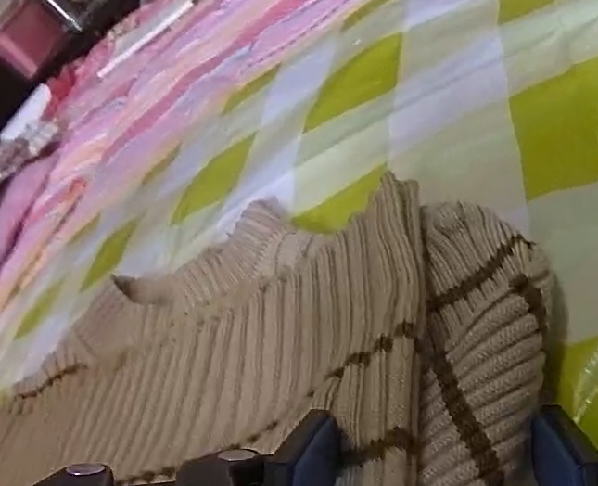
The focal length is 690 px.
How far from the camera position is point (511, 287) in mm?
171

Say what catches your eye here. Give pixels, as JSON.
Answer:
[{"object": "sweater", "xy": [288, 415]}]

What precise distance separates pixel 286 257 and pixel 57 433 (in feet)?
0.452

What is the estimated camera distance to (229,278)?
29.2cm

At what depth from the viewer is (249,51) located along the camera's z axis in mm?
575

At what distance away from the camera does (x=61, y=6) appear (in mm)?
1534

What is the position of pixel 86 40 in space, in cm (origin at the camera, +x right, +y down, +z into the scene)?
(-49.5, -45.1, 147.8)

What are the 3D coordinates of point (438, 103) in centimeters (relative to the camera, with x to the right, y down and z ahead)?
(5.7, -5.9, 28.2)

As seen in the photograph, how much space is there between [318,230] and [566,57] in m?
0.121

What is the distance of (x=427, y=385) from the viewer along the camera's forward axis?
160 mm

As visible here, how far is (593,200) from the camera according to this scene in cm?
18.9

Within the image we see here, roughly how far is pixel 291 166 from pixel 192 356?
0.373 ft

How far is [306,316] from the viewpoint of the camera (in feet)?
0.736

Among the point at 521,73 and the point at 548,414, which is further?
the point at 521,73

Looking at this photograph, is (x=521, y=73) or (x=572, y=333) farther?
(x=521, y=73)

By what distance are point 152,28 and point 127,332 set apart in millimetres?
888

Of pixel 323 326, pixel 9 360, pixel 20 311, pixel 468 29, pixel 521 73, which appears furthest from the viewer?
pixel 20 311

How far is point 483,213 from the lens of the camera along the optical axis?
198 mm
